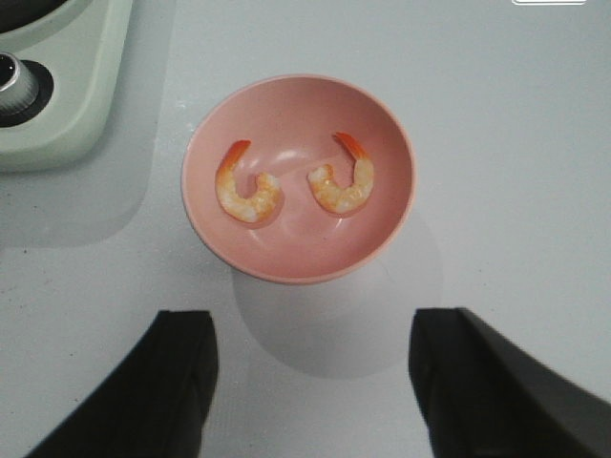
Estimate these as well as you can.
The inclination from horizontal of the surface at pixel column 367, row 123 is 72°.
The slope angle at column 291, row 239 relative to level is 3°.
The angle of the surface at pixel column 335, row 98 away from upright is 22°.
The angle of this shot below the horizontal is 68°.
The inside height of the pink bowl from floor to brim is 0.054 meters.
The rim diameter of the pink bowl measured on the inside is 0.129 meters.
